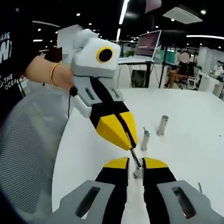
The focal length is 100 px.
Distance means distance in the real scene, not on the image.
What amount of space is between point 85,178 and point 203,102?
0.749m

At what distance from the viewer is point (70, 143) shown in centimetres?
26.7

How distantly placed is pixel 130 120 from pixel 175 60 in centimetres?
189.5

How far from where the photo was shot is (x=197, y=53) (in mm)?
3162

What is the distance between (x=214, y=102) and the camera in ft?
1.424

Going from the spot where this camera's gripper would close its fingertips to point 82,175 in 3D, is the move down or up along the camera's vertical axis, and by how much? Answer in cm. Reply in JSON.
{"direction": "down", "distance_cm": 7.8}

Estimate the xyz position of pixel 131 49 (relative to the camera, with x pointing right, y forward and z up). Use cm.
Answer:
(81.1, 411.6, 310.9)

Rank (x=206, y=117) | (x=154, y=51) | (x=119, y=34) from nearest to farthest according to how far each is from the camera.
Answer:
(x=206, y=117), (x=154, y=51), (x=119, y=34)

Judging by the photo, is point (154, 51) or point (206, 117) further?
point (154, 51)

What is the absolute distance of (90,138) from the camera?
28.0cm

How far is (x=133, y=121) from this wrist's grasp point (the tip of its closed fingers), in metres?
0.051

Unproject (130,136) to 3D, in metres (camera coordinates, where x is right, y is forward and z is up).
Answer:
(0.022, 0.115, -0.029)

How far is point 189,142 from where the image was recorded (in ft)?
0.740

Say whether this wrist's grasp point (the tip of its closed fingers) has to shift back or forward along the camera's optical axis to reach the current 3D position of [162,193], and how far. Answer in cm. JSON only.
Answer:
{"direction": "back", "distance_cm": 8.3}

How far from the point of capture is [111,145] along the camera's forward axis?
10.08 inches

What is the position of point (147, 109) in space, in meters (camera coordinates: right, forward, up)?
(0.146, 0.392, 0.011)

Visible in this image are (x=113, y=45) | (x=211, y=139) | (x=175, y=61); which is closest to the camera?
(x=113, y=45)

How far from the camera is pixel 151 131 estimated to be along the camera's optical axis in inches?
11.27

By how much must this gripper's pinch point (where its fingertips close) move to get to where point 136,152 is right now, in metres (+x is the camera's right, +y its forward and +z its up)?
(0.032, 0.109, -0.039)

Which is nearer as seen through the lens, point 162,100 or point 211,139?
point 211,139

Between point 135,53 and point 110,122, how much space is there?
89.3 cm

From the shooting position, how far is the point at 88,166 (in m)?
0.205

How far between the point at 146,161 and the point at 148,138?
4.55 inches

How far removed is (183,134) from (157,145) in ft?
0.372

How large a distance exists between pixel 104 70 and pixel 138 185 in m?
0.230

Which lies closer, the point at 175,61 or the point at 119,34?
the point at 175,61

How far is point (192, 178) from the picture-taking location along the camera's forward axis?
13.3cm
